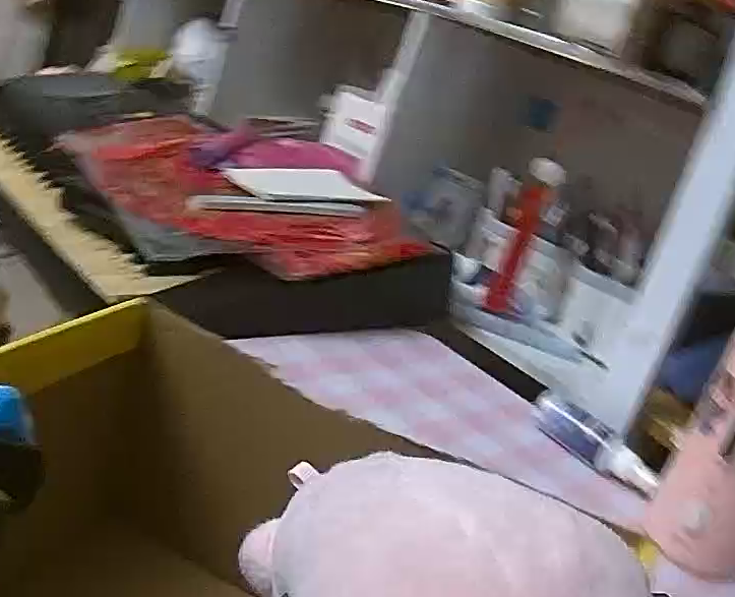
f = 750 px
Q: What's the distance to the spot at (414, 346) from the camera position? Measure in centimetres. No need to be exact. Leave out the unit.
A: 69
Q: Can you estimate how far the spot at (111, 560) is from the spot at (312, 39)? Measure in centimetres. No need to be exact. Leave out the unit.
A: 102
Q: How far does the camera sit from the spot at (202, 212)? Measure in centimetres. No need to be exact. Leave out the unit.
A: 68
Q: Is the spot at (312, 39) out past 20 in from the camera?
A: Yes.
